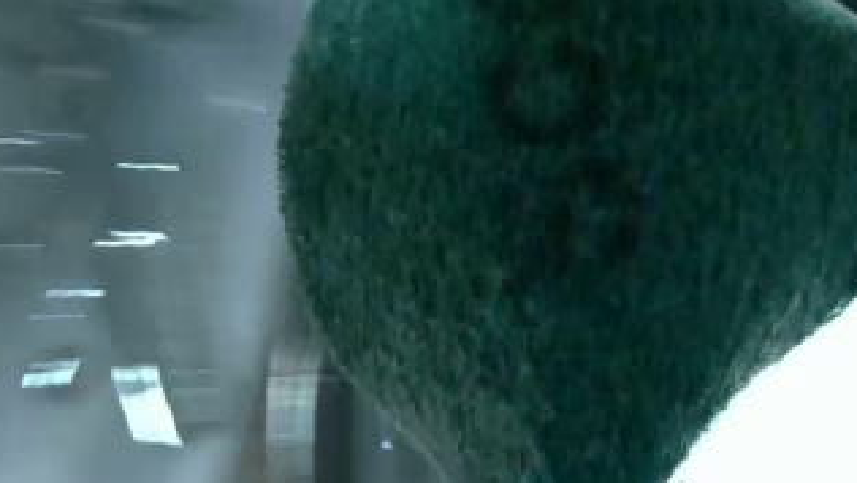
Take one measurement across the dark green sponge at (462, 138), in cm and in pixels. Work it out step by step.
Actual size: about 5.1 cm
Edges: (312, 2), (741, 390)
Size in the image = sqrt((741 - 312)^2 + (390 - 2)^2) = 578 px
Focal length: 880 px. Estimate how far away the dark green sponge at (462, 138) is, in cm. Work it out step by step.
Distance = focal length * actual size / size in the image = 880 * 5.1 / 578 = 7.8 cm
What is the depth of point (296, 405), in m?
0.195
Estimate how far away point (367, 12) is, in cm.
7.7
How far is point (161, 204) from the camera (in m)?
0.186
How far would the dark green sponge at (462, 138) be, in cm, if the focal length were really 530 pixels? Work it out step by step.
Distance = focal length * actual size / size in the image = 530 * 5.1 / 578 = 4.7 cm
